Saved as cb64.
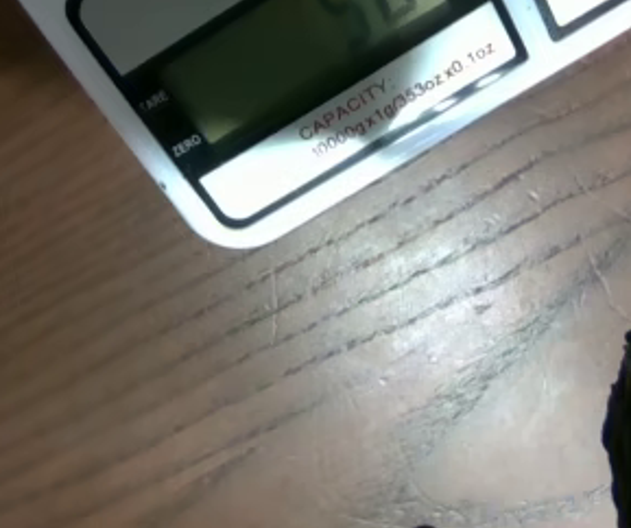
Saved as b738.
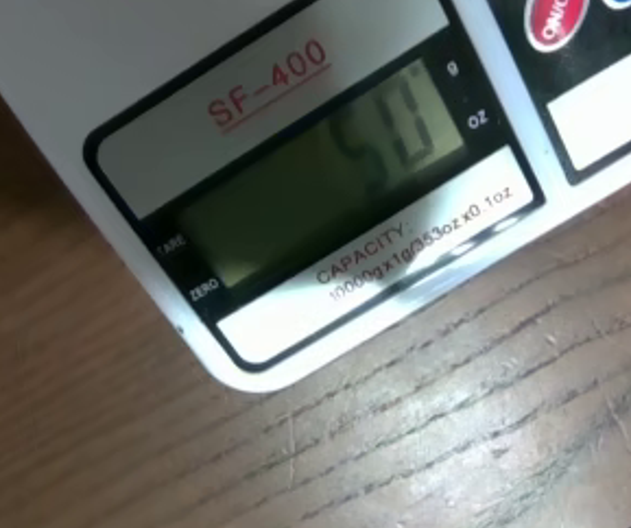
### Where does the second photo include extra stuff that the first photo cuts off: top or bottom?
top

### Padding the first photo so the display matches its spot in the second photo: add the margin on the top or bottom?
top

